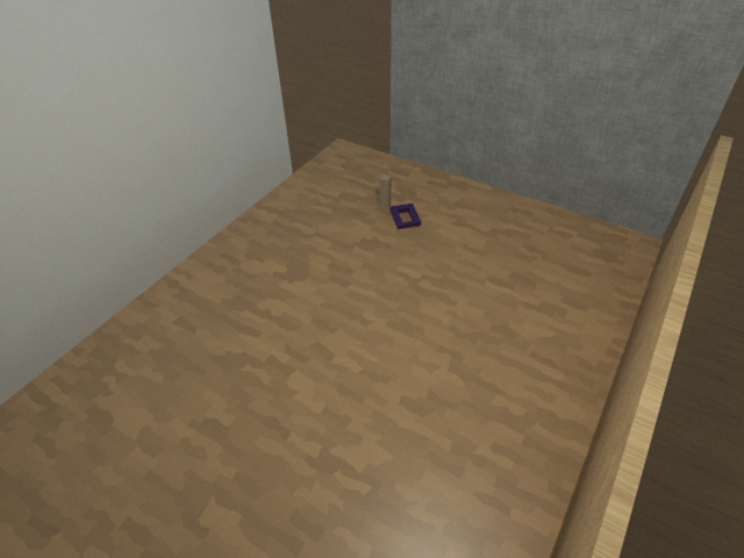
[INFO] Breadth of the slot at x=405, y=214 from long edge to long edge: 2.5 cm
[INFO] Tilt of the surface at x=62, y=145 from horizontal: 90 degrees
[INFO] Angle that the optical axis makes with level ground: 44 degrees
